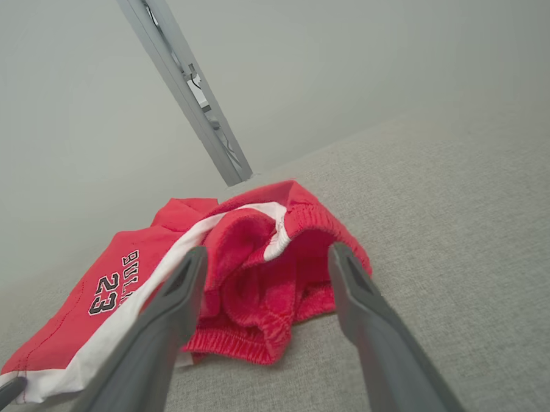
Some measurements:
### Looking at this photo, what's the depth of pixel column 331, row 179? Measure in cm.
Approx. 30.5 centimeters

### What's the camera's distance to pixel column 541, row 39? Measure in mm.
Approx. 568 millimeters

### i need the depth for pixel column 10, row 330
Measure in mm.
Approx. 320 millimeters

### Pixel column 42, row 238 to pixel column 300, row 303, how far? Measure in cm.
Approx. 80.3 centimeters

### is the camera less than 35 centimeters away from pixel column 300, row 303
Yes

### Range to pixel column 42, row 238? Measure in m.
Approx. 0.716 meters

